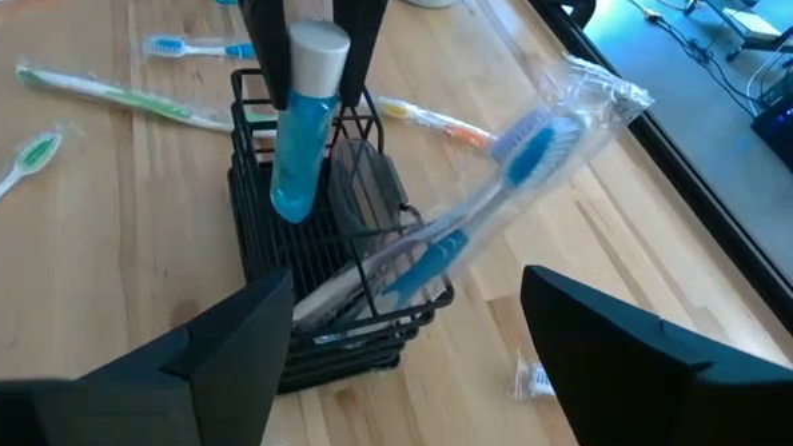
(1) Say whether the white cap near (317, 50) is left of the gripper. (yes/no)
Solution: Yes
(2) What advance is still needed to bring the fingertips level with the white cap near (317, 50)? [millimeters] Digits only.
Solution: 60
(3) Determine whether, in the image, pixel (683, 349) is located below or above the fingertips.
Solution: Below
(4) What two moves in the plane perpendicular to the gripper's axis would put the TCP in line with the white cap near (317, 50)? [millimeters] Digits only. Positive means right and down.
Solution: (-30, -54)
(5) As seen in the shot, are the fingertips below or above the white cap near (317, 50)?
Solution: Below
